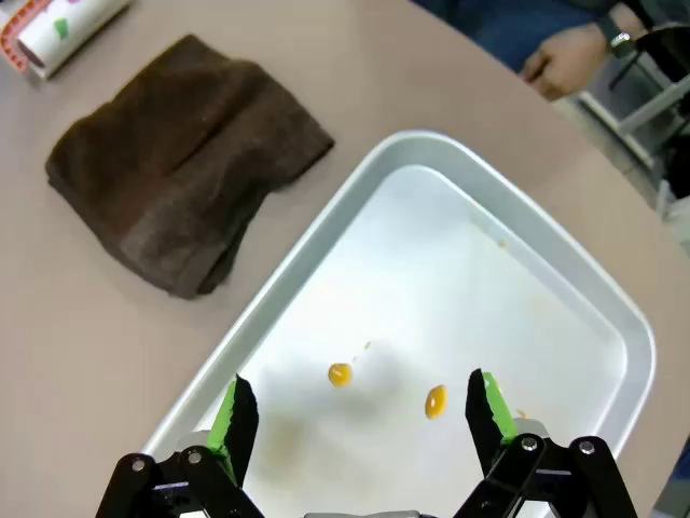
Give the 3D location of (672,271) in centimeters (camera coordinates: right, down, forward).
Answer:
(33.4, 0.5, 30.1)

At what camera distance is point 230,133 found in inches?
9.44

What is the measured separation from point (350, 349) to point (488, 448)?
0.151m

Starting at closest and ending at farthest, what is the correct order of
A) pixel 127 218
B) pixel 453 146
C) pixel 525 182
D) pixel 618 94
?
pixel 127 218, pixel 453 146, pixel 525 182, pixel 618 94

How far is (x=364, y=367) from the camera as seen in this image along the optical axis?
24.6cm

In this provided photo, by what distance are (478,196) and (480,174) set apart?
0.018 m

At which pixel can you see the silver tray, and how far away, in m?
[560, 281], 0.276 m

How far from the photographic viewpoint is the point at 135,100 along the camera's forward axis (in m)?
0.247

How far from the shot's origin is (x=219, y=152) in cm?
23.5

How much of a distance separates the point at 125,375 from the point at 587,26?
0.568m

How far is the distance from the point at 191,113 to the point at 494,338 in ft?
0.863

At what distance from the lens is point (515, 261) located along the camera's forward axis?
0.274m

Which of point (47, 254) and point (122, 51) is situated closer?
point (47, 254)

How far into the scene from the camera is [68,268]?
231mm

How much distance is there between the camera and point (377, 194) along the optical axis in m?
0.266

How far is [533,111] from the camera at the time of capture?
30.3 centimetres

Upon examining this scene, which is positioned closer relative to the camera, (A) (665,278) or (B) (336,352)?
(B) (336,352)

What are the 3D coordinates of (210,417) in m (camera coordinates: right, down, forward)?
(-0.083, 0.094, 0.223)
